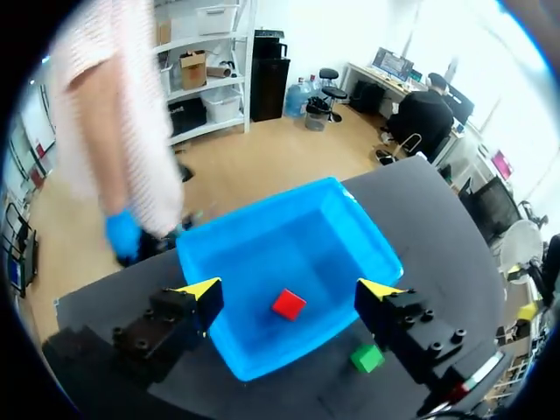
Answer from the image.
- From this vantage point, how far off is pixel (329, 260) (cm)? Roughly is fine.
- 26 cm
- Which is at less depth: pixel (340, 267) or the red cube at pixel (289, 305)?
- the red cube at pixel (289, 305)
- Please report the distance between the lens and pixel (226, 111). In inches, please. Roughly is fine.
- 52 in
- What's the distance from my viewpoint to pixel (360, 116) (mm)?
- 2138 mm
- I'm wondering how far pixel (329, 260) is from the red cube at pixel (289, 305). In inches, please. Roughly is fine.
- 4 in
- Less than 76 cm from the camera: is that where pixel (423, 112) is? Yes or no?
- no
